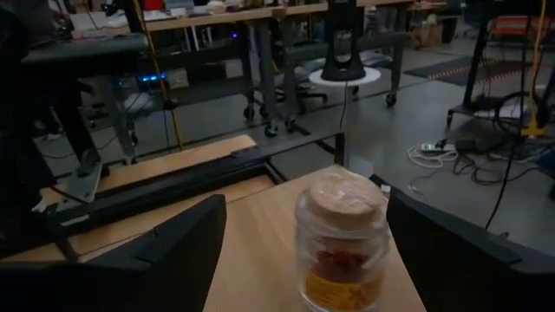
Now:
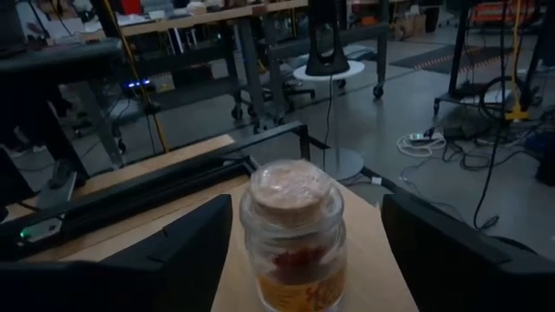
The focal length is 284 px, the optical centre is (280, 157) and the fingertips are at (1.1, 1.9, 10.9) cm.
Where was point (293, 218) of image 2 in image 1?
[346, 223]
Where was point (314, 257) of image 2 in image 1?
[357, 261]
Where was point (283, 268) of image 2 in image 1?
[325, 265]
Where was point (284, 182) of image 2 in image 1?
[340, 190]
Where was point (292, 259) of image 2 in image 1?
[334, 258]
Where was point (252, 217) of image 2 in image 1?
[309, 216]
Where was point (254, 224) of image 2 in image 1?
[308, 222]
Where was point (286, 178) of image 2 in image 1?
[342, 186]
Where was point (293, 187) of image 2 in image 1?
[349, 195]
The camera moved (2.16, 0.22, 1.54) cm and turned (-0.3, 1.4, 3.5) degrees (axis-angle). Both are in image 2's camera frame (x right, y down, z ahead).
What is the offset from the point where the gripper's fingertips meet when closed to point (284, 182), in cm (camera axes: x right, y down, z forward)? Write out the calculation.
Match in image 1: (340, 190)
Lens distortion: small
Without the rotation = (340, 190) rotated by (0.3, -1.4, -3.5) degrees = (335, 185)
Parallax in x = 335 - 284 = 51 px
Pixels from centre = 335 - 280 = 55 px
Depth = (focal length * move right - pixels from centre * move ahead) / parallax = (284 * 2.16 - 55 * 1.54) / 51 = (613.44 - 84.7) / 51 = 528.74 / 51 = 10.4 cm
Right of the camera = (x - centre x) * depth / focal length = (284 - 280) * 10.4 / 284 = 0.1 cm
Down from the camera = (y - centre y) * depth / focal length = (182 - 157) * 10.4 / 284 = 0.9 cm
Offset = (right, down, depth) - fingertips = (0.1, 0.9, 10.4) - (1.1, 1.9, 10.9) = (-1.0, -1.0, -0.5) cm
Between the fingers? maybe
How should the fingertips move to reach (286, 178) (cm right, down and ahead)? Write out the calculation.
Match in image 1: (342, 186)
Lens distortion: small
Without the rotation = (342, 186) rotated by (0.3, -1.4, -3.5) degrees = (336, 181)
Parallax in x = 336 - 286 = 50 px
Pixels from centre = 336 - 280 = 56 px
Depth = (focal length * move right - pixels from centre * move ahead) / parallax = (284 * 2.16 - 56 * 1.54) / 50 = (613.44 - 86.24) / 50 = 527.2 / 50 = 10.5 cm
Right of the camera = (x - centre x) * depth / focal length = (286 - 280) * 10.5 / 284 = 0.2 cm
Down from the camera = (y - centre y) * depth / focal length = (178 - 157) * 10.5 / 284 = 0.8 cm
Offset = (right, down, depth) - fingertips = (0.2, 0.8, 10.5) - (1.1, 1.9, 10.9) = (-0.9, -1.1, -0.4) cm
Between the fingers? maybe
